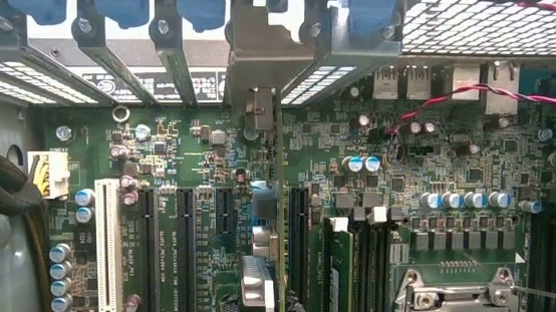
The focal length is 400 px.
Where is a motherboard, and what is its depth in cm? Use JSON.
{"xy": [406, 220], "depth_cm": 22.5}
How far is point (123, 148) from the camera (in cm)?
21.0
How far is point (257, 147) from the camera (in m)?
0.217
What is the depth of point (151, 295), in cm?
21.8
